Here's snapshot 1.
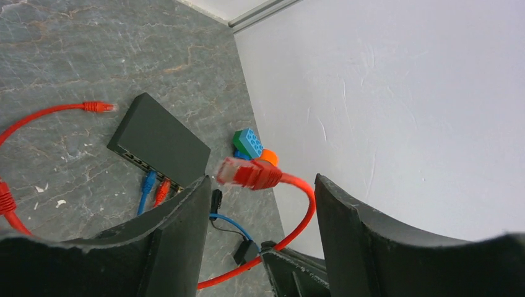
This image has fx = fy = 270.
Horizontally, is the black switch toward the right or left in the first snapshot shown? Left
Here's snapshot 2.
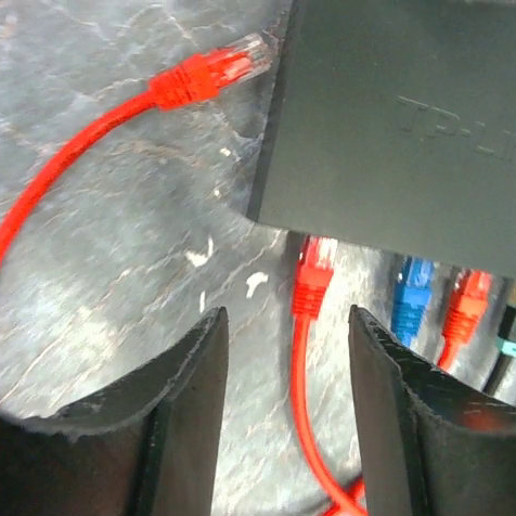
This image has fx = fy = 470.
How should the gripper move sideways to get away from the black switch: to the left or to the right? Left
